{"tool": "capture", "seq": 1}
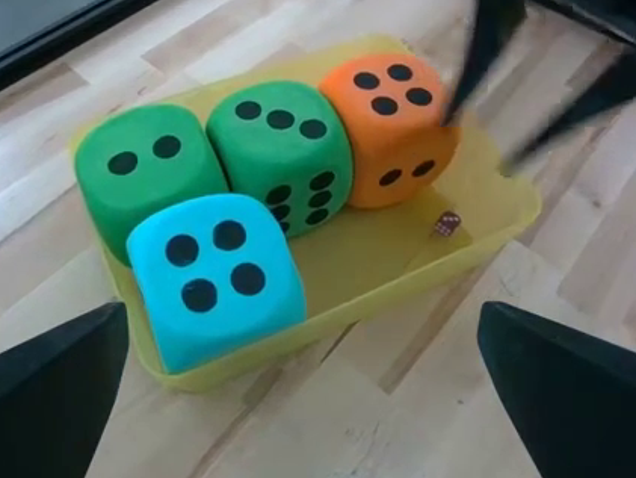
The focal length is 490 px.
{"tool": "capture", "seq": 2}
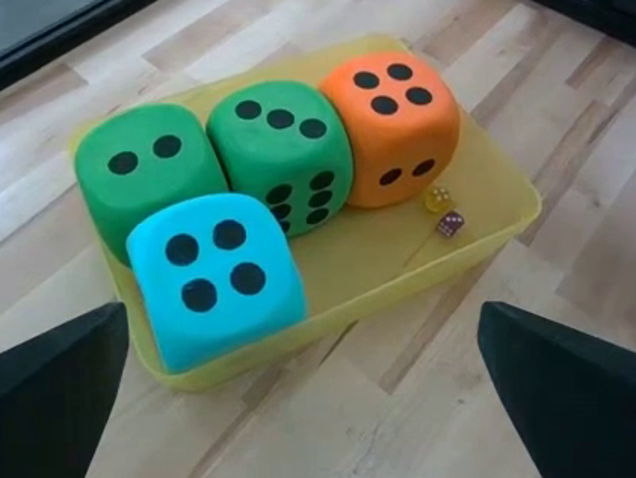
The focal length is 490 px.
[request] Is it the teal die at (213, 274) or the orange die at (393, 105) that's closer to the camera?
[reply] teal die
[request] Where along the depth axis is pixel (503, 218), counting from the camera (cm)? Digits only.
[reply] 37.0
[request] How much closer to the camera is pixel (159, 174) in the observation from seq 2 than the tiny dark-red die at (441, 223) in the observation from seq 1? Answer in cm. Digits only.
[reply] 9.5
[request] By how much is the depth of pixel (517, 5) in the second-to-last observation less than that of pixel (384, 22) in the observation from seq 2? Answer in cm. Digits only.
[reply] 25.2
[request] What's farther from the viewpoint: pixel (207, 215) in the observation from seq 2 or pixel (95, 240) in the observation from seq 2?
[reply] pixel (95, 240) in the observation from seq 2
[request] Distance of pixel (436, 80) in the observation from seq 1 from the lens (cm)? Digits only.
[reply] 33.3
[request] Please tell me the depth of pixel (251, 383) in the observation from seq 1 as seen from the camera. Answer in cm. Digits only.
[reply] 30.0
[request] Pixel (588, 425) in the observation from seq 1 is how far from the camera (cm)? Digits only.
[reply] 8.3
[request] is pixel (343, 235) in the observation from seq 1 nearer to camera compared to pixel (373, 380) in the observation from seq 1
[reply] no
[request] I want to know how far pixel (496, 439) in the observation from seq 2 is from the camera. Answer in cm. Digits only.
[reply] 30.2
